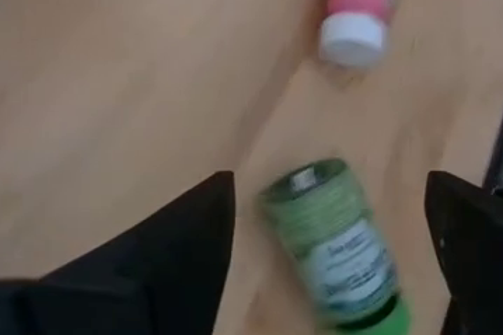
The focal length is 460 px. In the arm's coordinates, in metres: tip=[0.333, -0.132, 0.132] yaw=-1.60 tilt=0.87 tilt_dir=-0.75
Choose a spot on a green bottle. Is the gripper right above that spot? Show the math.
Green bottle: at (334, 255)
Where the gripper would land: (138, 215)
Gap right in the image ≈ 0.082 m
Gap up in the image ≈ -0.019 m
Image right, in the arm's axes = (cos(yaw), sin(yaw)) = (cos(-1.60), sin(-1.60)) = (-0.029, -1.000)
Image up, in the arm's axes = (-sin(yaw), cos(yaw)) = (1.000, -0.029)
Move = gap right × image right + gap up × image up = 0.082 × (-0.029, -1.000) + (-0.019) × (1.000, -0.029) = (-0.021, -0.081) m
Target = tip + move = (0.333, -0.132) + (-0.021, -0.081) = (0.312, -0.213) m
Distance to move = √((-0.021)² + (-0.081)²) = 0.084 m
Lined up (within 0.02 m)? 0.084 ≥ 0.02, so no
